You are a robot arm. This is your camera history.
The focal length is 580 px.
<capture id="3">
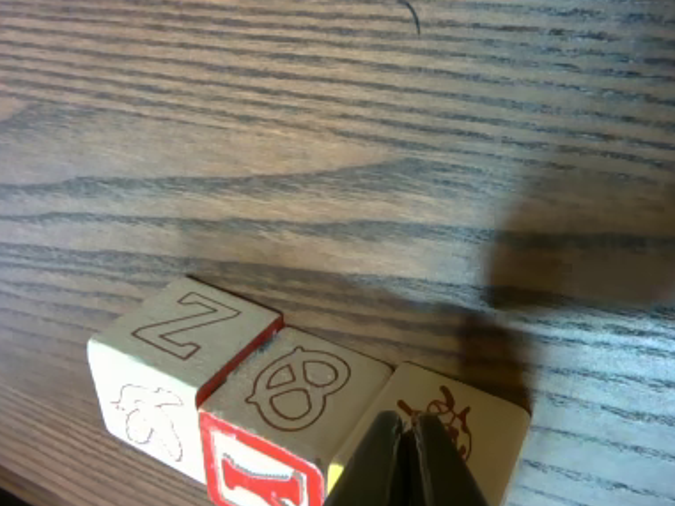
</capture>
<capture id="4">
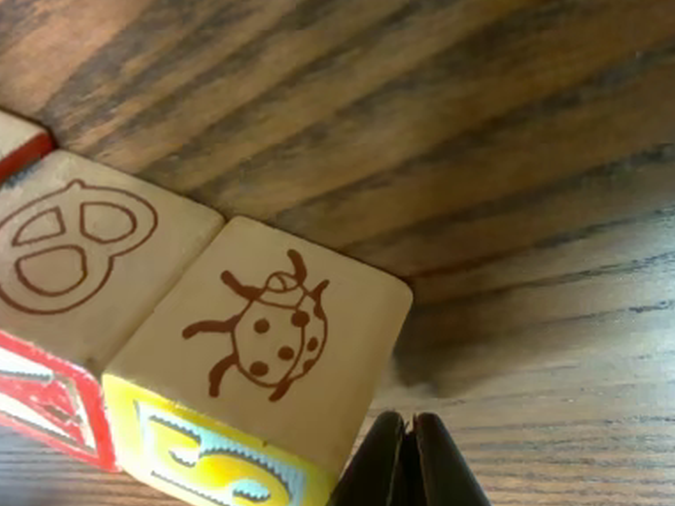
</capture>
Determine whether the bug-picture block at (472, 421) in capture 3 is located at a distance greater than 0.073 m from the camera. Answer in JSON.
{"result": true}
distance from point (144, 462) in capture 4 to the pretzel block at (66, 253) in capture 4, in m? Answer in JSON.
{"result_m": 0.031}
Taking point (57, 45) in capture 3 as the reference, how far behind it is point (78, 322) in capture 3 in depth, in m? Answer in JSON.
{"result_m": 0.054}
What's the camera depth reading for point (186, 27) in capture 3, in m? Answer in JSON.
{"result_m": 0.115}
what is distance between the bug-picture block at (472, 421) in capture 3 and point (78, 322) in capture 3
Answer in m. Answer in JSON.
{"result_m": 0.134}
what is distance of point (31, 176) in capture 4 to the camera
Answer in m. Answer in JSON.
{"result_m": 0.089}
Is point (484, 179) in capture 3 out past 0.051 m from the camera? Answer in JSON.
{"result": true}
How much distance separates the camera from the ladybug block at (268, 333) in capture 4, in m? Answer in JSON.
{"result_m": 0.076}
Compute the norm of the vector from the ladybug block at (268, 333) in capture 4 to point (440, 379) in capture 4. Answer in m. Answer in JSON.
{"result_m": 0.036}
